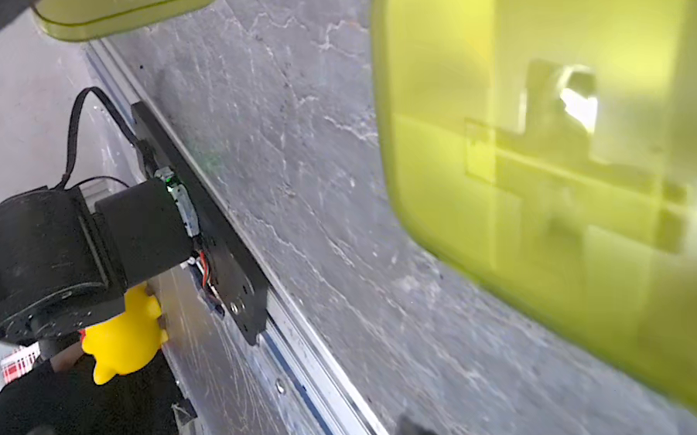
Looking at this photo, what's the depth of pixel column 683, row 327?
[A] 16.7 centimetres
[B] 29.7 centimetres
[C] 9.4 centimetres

[C]

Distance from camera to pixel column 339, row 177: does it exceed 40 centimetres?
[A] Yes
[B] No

[B]

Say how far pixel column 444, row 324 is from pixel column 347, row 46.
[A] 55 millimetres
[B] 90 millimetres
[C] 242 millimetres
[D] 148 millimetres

[B]

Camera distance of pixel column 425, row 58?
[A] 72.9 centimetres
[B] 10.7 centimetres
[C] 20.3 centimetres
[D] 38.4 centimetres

[B]

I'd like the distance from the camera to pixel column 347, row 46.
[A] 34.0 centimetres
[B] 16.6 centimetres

[B]

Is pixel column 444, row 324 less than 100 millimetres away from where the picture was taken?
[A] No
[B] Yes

[A]

